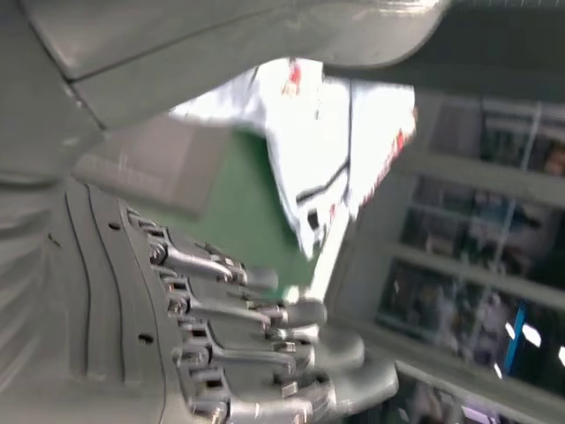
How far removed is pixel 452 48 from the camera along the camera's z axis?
22.1 cm

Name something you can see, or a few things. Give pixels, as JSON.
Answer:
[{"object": "parcel", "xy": [322, 159]}]

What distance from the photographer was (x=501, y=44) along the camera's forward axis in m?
0.210

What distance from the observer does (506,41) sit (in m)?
0.209

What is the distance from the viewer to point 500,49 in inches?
8.27

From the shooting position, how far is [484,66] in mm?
214

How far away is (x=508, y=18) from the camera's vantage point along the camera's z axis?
0.684ft

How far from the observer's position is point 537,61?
0.663 ft

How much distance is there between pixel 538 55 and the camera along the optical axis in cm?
20.2
